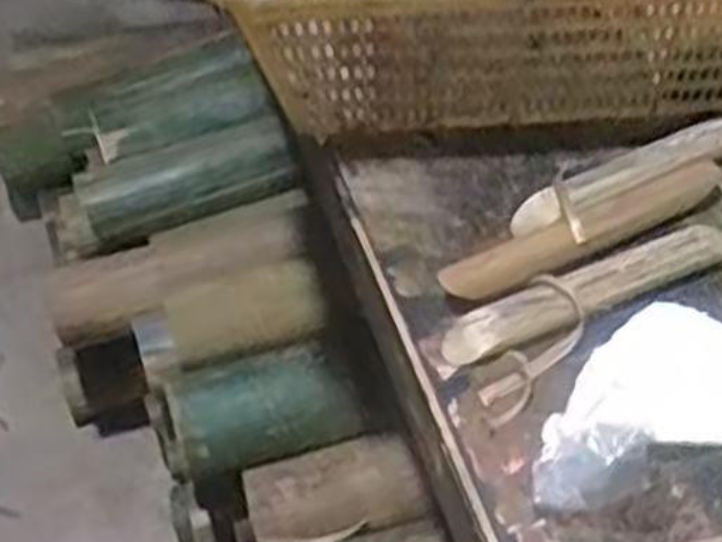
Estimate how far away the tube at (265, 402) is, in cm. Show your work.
Endpoints: (162, 443), (366, 389)
Physical span ≈ 15.9 cm
Apparent span = √((366 − 162)² + (443 − 389)²) = 211 px
Focal length ≈ 1120 px
Distance = focal length × physical span ÷ apparent span = 1120 × 15.9 ÷ 211 = 84.4 cm
